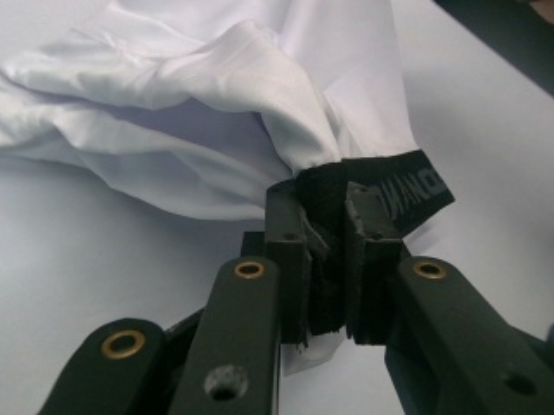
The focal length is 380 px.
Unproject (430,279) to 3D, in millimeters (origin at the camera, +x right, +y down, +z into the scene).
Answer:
(29, 14, 71)

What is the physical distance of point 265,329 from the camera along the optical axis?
5.9cm

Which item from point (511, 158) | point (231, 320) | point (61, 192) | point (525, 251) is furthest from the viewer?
point (511, 158)

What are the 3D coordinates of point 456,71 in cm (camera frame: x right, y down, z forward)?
(18.9, -14.4, 39.5)

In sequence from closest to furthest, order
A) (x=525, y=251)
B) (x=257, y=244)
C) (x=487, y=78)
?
(x=257, y=244)
(x=525, y=251)
(x=487, y=78)

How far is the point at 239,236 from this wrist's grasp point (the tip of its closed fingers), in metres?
0.098

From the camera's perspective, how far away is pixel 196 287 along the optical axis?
18.1 cm

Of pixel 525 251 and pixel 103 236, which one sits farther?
pixel 525 251

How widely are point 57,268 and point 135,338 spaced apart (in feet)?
0.426

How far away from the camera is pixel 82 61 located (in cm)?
18.3

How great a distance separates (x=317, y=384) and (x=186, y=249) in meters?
0.090

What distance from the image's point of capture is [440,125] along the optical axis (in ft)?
1.078

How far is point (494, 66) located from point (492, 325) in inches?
18.22

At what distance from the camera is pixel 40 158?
0.192 m

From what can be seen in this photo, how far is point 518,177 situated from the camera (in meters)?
0.320

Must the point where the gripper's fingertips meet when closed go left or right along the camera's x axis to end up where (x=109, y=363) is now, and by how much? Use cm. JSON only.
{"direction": "left", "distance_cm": 3.4}

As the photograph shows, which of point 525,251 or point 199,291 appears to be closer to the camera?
point 199,291

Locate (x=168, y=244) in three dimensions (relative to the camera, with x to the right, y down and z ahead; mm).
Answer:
(-54, 19, 188)

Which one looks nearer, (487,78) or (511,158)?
(511,158)

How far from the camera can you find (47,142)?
18.6cm

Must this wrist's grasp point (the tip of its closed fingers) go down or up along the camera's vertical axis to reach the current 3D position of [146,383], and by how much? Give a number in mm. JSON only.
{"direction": "down", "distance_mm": 23}

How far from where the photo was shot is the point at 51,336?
0.150m

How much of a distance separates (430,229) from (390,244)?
7.53 inches

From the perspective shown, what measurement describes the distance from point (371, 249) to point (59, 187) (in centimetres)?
17.1

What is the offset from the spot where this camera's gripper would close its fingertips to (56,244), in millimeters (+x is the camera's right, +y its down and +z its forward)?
(-111, 15, 60)

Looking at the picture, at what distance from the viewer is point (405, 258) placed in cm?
7.9

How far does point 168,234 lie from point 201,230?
0.056ft
